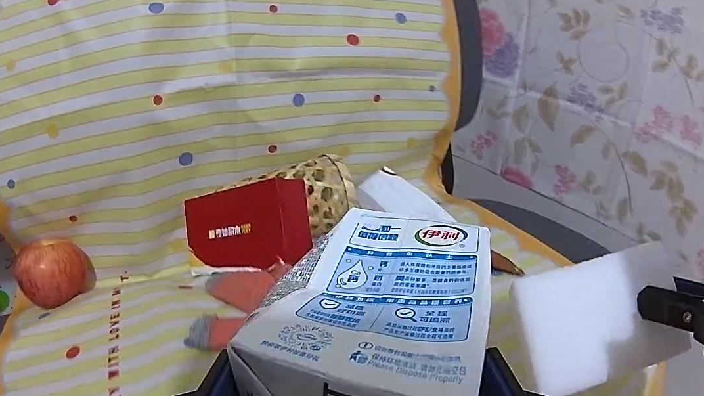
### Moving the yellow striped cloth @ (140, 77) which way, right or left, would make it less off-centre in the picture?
right

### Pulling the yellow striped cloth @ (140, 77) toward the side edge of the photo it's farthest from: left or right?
right

